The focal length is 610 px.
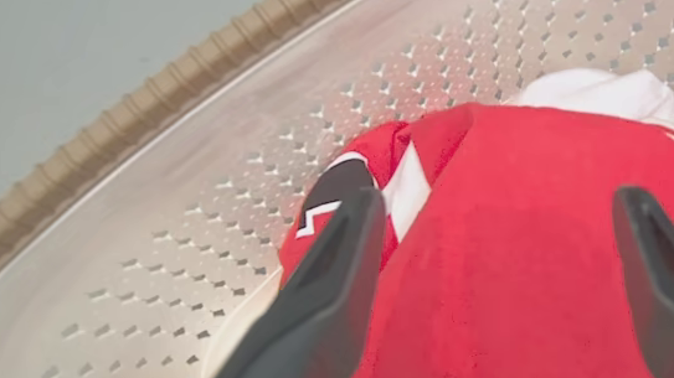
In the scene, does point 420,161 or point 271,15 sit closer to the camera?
point 271,15

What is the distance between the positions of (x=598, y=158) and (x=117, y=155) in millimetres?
136

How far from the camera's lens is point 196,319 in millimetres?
255

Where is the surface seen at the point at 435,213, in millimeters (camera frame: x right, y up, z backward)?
(29, -8, -183)

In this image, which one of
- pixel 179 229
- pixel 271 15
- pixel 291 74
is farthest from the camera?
pixel 179 229

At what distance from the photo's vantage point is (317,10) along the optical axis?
6.71 inches

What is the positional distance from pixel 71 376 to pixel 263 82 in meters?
0.107

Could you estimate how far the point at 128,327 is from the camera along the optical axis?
0.225 m

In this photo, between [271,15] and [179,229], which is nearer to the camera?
[271,15]

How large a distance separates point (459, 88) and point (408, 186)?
0.056 metres

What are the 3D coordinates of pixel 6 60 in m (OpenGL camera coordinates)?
(-0.172, 0.070, -0.377)

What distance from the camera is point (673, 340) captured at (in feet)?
0.222

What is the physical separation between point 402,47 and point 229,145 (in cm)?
6.4

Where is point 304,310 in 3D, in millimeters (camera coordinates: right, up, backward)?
(-4, -16, -85)

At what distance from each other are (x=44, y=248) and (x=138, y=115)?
4.4cm

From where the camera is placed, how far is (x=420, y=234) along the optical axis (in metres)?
0.183

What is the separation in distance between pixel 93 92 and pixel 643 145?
289mm

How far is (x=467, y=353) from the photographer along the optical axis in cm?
17.0

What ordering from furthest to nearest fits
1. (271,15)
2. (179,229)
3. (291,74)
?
1. (179,229)
2. (291,74)
3. (271,15)

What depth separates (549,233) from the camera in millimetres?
175

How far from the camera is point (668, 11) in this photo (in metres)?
0.198

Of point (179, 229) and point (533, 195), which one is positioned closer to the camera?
point (533, 195)

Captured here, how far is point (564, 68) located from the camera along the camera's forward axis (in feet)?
0.806
